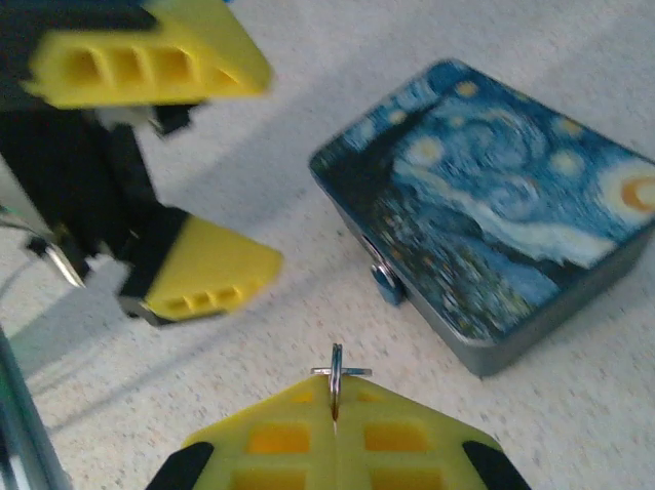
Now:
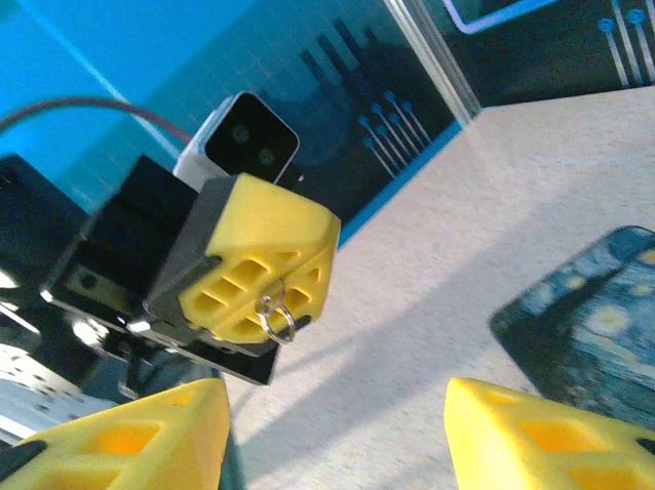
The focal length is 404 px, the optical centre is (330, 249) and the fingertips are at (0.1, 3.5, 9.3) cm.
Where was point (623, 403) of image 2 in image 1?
[435, 227]
